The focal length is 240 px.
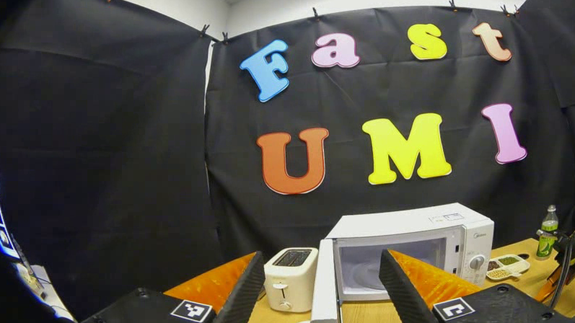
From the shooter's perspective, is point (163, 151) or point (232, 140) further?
point (232, 140)

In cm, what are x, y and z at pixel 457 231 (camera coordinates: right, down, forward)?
(36.5, 18.4, 38.6)

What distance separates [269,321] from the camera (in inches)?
17.57

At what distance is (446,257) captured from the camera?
1.304 ft

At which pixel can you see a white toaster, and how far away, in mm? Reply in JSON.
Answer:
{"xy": [291, 279], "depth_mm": 471}

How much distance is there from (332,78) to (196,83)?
25.45 inches

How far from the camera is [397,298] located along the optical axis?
95 mm

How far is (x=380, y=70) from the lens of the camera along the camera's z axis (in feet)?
2.855

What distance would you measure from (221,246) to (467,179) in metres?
1.108

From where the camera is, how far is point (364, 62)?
89.9 centimetres

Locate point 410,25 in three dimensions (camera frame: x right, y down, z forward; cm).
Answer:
(56.4, -76.0, 81.7)

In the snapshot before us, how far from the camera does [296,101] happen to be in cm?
98.0

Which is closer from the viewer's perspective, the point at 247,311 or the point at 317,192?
the point at 247,311

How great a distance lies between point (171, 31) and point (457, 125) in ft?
4.545

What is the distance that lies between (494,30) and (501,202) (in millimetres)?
984

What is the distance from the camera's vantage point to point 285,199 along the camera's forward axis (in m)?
0.939

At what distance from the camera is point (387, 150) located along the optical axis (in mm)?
823

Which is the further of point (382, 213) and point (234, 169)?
point (234, 169)

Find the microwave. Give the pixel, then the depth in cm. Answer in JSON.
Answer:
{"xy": [416, 239], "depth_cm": 42.1}
